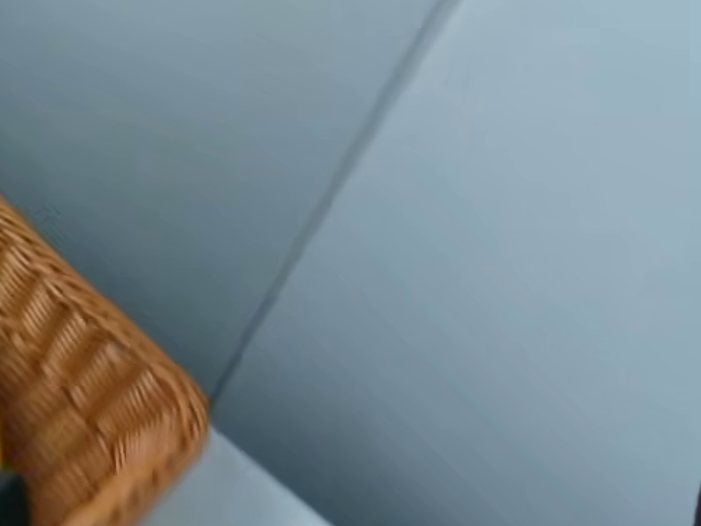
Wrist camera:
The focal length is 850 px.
What is the depth value of the spot at pixel <67, 397>? Measure in inches. The estimated depth of the spot at pixel <67, 397> from the camera is 19.2 in.
Looking at this photo, what's the depth of the spot at pixel <119, 73>? Measure in inches. The photo places the spot at pixel <119, 73> at a depth of 21.4 in.
Checking: how far is the spot at pixel <480, 165> from my camera right now? Measure in inches. Seen from the camera, the spot at pixel <480, 165> lies at a depth of 17.4 in.
Work out how far the spot at pixel <696, 295> is from the camera's viewpoint. Measure in inches. Relative to the camera, the spot at pixel <696, 295> sits at a depth of 16.3 in.
